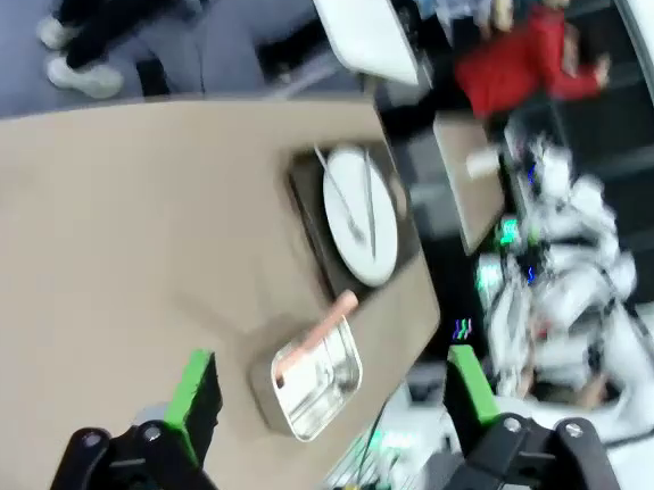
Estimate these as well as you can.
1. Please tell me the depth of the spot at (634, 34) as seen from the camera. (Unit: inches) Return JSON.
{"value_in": 123.5}
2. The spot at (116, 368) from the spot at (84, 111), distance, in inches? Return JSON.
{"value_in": 11.3}
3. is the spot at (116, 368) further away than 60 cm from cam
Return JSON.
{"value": false}
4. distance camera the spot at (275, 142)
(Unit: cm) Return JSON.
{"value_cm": 67.1}
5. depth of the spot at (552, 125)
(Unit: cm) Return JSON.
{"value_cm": 404.5}
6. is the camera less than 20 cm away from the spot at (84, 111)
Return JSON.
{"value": false}
